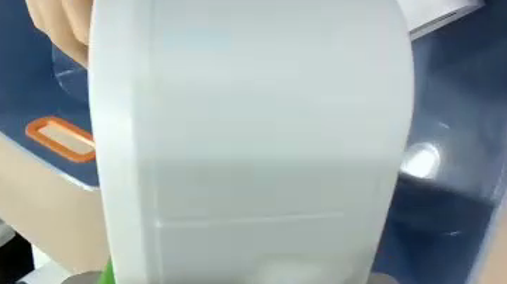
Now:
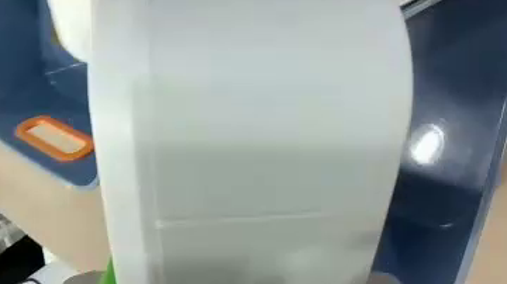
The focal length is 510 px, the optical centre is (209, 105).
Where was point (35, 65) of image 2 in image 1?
[45, 66]
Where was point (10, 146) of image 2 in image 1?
[20, 145]
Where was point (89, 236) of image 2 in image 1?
[88, 239]
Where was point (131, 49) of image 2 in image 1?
moved
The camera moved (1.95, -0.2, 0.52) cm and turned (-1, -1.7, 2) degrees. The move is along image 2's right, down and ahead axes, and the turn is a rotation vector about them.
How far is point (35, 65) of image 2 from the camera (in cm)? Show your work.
In image 1: (45, 66)
Lens distortion: too large to triangulate
Estimated depth ≈ 45.5 cm
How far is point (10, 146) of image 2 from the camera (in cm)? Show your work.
In image 1: (20, 145)
Lens distortion: too large to triangulate
Estimated depth ≈ 37.3 cm
